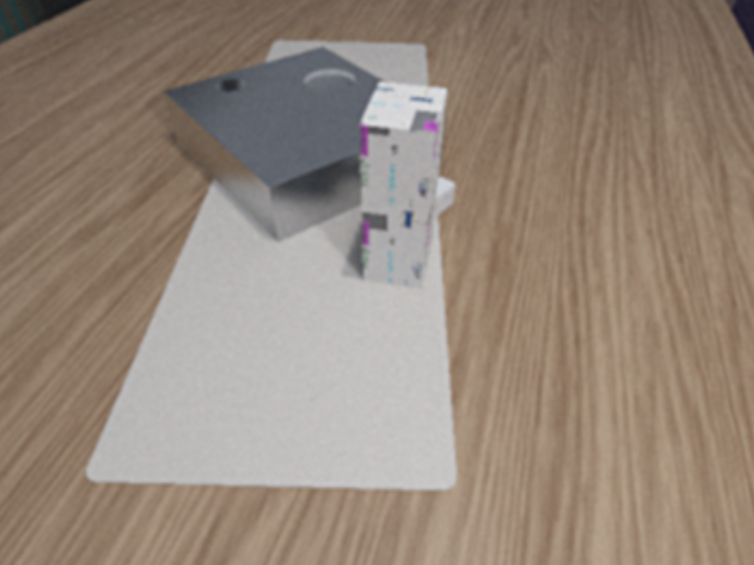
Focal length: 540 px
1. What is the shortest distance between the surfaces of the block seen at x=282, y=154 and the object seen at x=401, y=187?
4.1 centimeters
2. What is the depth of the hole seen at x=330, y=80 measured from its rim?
0.5 centimeters
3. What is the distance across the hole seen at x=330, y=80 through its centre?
5.0 centimeters
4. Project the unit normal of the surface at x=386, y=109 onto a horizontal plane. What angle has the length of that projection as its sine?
0°
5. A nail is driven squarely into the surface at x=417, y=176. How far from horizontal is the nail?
0°
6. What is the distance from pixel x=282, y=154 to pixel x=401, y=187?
13.5 centimeters
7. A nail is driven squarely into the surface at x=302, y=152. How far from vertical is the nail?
0°
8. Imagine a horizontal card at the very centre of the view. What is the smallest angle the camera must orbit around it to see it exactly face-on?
45°
